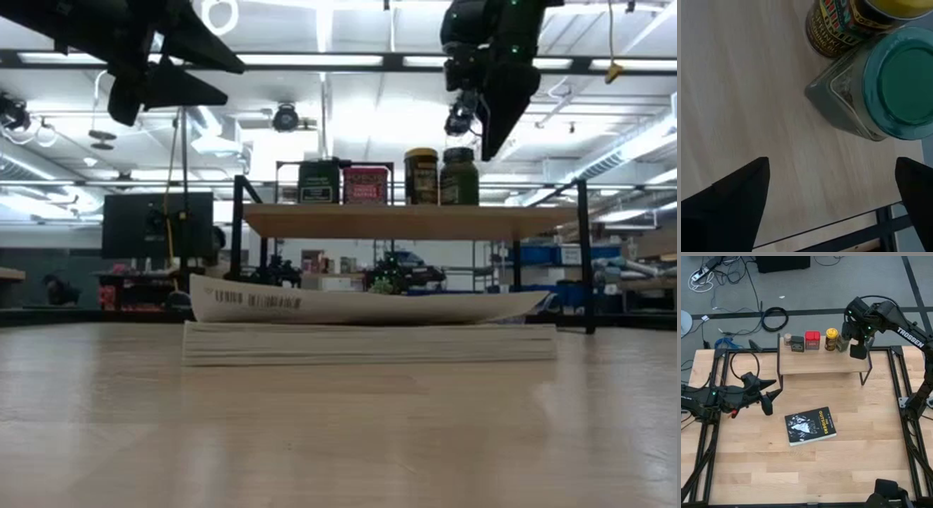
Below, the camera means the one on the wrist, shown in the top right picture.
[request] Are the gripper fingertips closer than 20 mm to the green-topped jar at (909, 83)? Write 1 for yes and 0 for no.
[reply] 0
